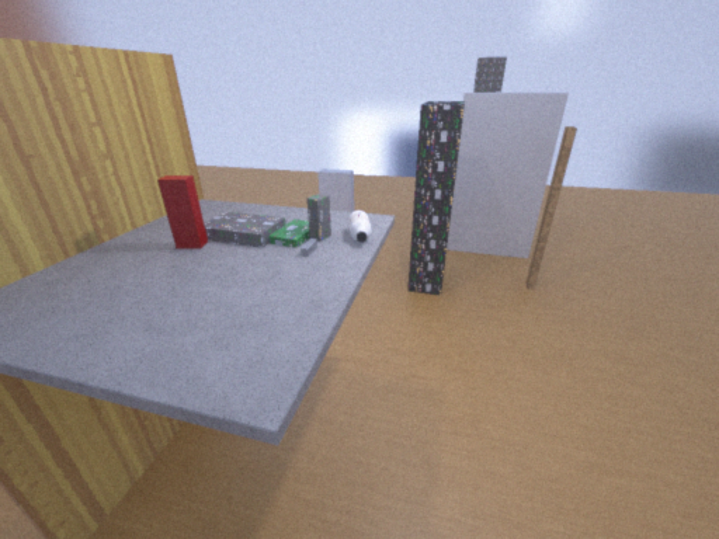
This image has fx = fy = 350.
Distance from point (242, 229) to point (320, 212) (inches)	9.3
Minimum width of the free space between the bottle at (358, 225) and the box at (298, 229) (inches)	3.7
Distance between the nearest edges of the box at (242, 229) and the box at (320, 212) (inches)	4.1
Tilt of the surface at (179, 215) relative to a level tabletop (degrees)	90
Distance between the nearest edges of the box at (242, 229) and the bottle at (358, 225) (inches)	7.9
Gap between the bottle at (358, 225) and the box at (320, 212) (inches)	2.2
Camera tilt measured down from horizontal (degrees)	28
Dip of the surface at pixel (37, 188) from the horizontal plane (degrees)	90
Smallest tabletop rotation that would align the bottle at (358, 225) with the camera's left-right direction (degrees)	86
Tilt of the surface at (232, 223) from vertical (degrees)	89
